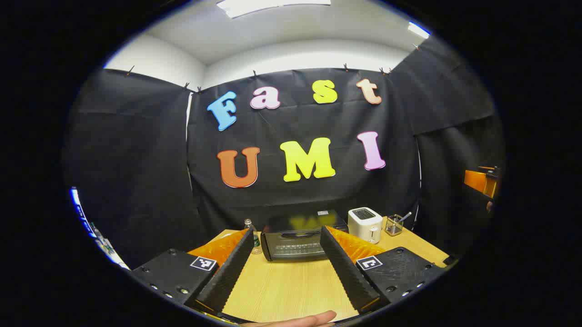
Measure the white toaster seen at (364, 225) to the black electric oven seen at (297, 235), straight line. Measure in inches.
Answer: About 10.4 inches.
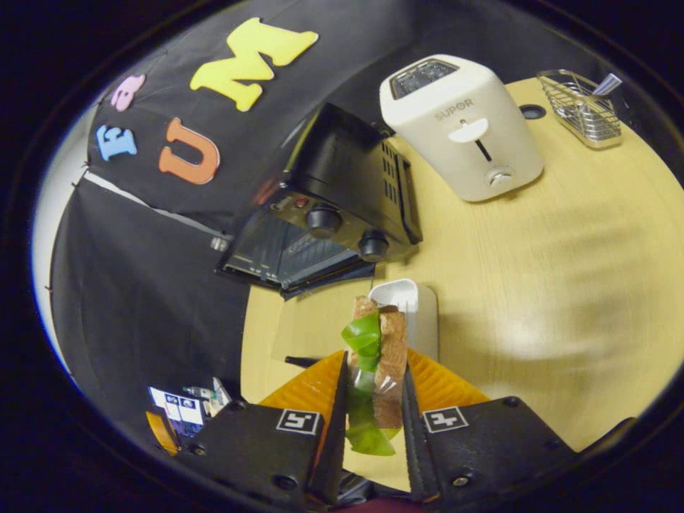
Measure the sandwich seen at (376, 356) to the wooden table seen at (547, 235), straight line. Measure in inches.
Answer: About 8.6 inches.
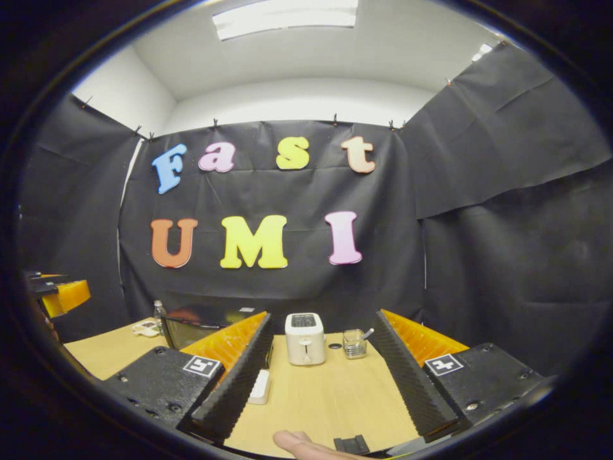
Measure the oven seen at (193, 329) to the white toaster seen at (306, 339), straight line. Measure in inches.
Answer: About 14.1 inches.
